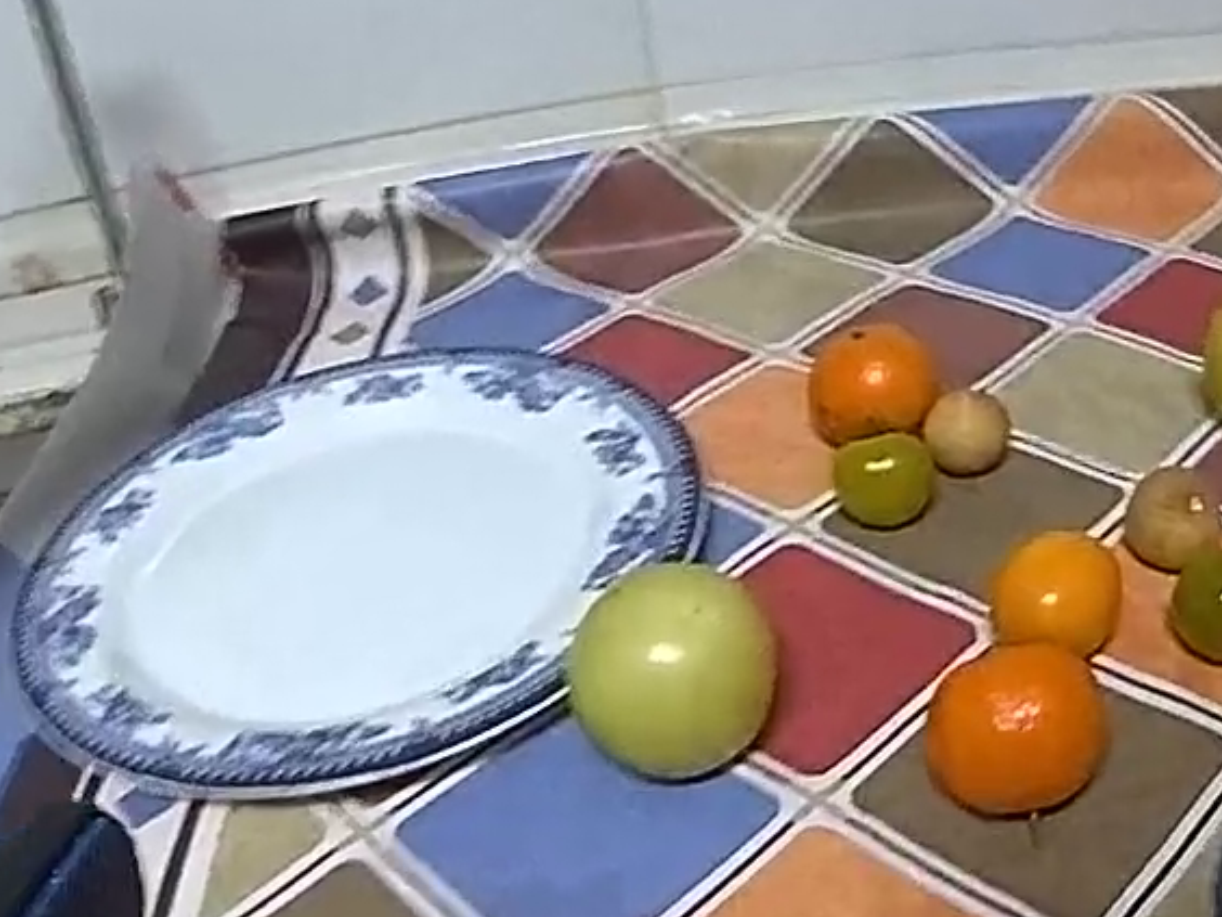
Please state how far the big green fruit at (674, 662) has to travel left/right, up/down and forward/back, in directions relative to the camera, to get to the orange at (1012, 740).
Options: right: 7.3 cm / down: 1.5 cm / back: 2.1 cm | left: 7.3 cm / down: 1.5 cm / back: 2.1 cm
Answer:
right: 7.3 cm / down: 1.5 cm / back: 2.1 cm
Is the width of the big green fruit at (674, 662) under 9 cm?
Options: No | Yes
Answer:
Yes
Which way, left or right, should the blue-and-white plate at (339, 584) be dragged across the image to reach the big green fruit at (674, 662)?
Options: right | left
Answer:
right
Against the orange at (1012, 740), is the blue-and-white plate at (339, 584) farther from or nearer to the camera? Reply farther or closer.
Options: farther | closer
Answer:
farther
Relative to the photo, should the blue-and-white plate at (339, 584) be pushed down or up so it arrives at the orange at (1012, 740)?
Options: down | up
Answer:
down
